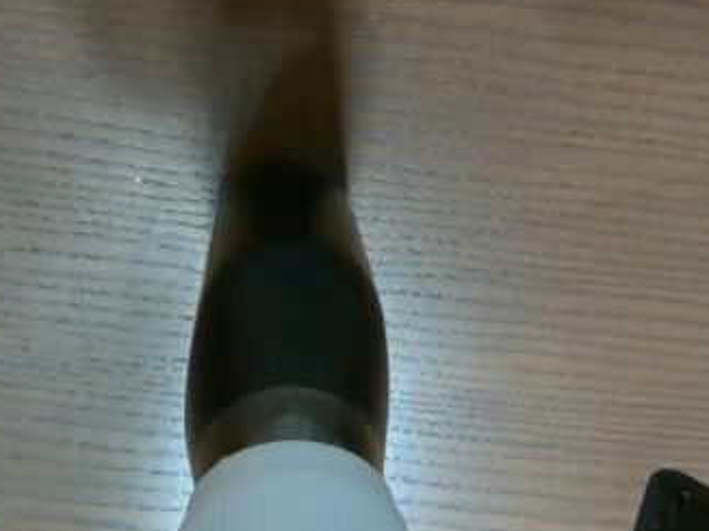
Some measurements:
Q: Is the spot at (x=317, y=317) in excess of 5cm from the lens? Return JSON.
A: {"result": true}
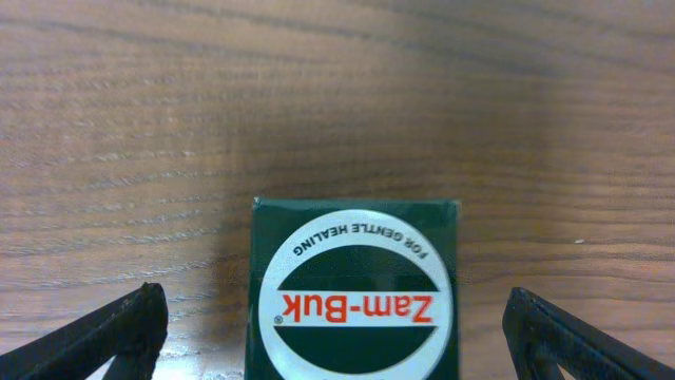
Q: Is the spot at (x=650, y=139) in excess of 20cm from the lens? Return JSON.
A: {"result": false}
